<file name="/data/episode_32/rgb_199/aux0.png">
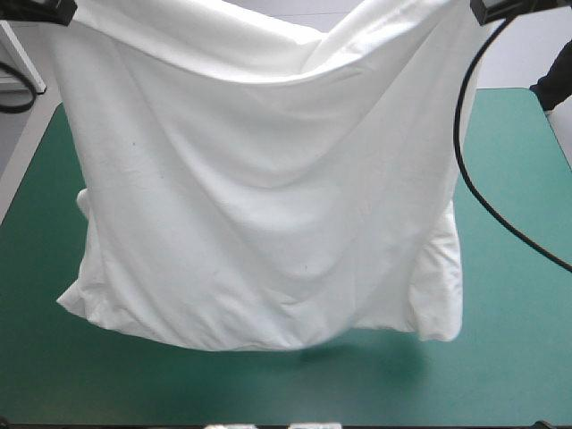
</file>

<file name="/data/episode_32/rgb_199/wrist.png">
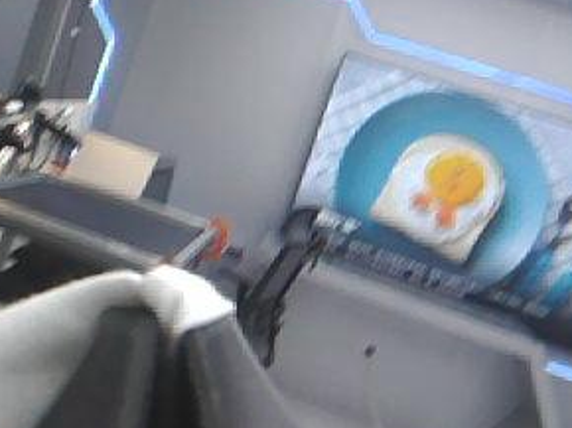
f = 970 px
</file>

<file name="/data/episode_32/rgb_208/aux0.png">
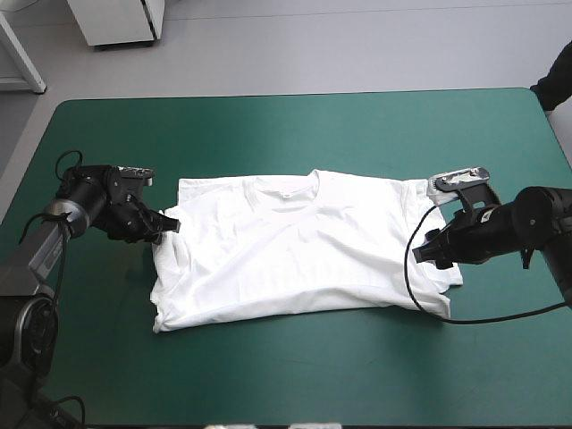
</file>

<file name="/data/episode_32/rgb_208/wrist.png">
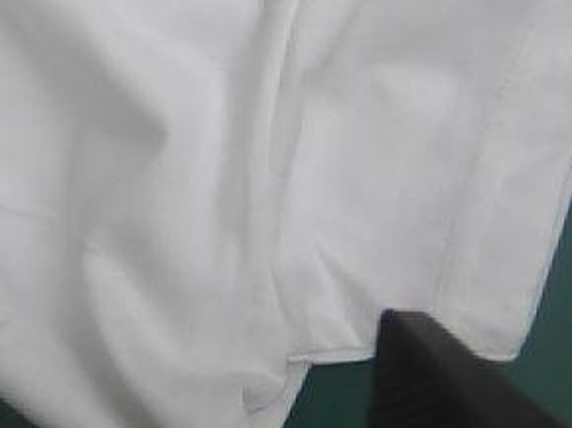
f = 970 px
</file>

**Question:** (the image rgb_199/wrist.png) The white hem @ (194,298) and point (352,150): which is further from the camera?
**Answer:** Point (352,150), by depth.

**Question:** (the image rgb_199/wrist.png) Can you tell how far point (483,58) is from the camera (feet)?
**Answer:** Close to 12.9 feet.

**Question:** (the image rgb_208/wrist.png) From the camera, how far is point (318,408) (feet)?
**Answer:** The camera is 0.9 feet from point (318,408).

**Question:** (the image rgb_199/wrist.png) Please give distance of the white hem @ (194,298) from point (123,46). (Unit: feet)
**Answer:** Roughly 13.7 feet.

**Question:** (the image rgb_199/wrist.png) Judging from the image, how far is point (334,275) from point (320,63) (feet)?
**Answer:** Estimated: 2.8 feet.

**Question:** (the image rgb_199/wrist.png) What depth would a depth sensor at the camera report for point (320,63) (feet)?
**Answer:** About 13.3 feet from the camera.

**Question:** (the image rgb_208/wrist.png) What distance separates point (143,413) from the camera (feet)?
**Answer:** 0.8 feet.

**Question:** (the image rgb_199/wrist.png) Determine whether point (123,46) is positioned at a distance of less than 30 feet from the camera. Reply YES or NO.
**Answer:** YES

